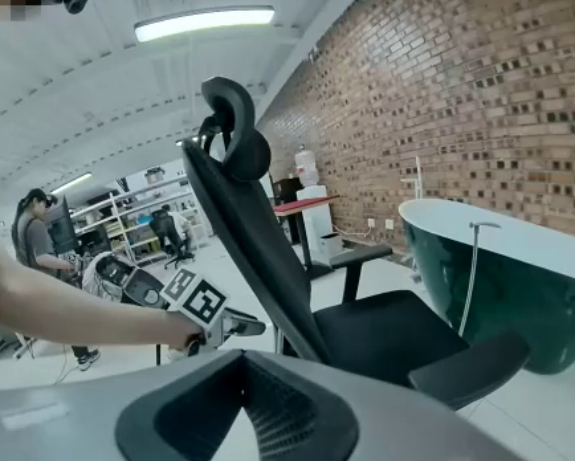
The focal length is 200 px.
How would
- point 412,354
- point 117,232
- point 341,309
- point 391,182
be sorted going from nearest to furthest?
point 412,354 < point 341,309 < point 391,182 < point 117,232

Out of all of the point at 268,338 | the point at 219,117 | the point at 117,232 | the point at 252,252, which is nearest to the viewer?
the point at 252,252

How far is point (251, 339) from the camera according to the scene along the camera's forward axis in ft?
4.038

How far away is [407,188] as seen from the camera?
1646mm

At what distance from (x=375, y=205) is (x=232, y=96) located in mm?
2039

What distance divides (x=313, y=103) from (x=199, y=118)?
2.715m

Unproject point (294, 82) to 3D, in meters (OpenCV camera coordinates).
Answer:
(0.171, -2.025, 2.479)

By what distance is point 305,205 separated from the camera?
1.713m

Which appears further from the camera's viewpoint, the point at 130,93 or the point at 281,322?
the point at 130,93

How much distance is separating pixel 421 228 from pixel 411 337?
0.598 m

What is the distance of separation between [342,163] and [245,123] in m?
2.245

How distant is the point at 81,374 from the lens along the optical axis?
31.81 inches

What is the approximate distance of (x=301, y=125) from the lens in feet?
8.980

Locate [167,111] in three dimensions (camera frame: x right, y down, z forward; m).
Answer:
(-1.936, -2.109, 2.785)

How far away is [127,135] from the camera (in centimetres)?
309.1

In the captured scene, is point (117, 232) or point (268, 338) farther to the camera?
point (117, 232)

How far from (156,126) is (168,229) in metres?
2.254

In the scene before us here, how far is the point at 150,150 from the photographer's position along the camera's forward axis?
155.20 inches

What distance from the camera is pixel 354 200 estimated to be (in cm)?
231.1

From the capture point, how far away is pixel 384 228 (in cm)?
200.8

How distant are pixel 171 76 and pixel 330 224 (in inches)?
118.86

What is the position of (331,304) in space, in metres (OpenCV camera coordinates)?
(0.362, 0.569, 1.513)
